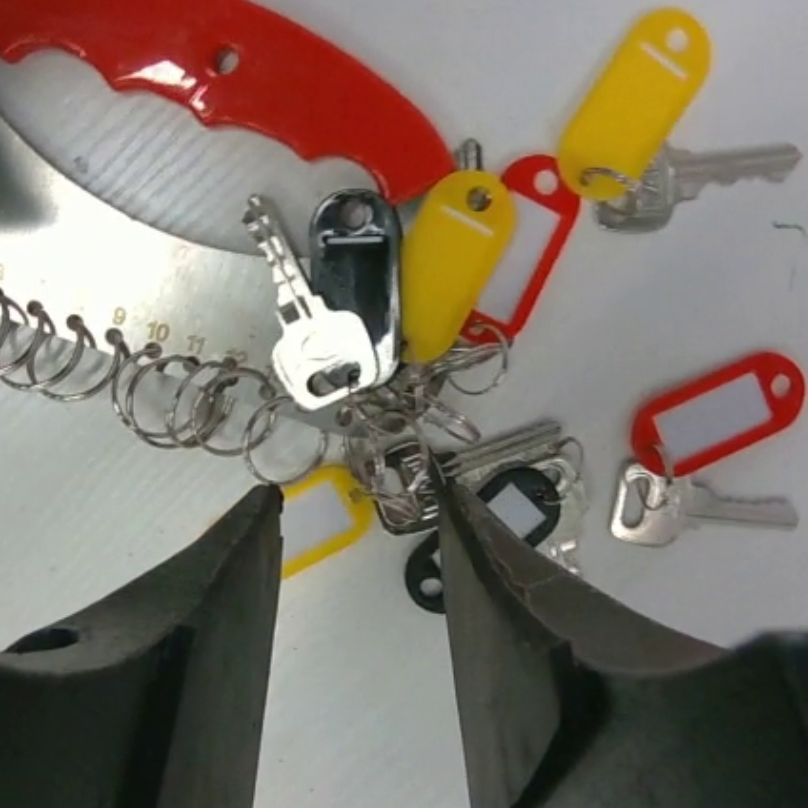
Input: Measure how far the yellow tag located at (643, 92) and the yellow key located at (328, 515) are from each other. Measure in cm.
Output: approximately 13.1 centimetres
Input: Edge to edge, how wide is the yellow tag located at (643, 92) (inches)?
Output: approximately 0.9 inches
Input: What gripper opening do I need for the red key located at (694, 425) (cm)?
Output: approximately 2.2 centimetres
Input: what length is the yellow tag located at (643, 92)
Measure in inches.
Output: approximately 1.9 inches
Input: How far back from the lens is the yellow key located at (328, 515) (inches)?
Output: approximately 7.8 inches
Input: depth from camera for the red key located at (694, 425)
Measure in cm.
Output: approximately 19.6 centimetres
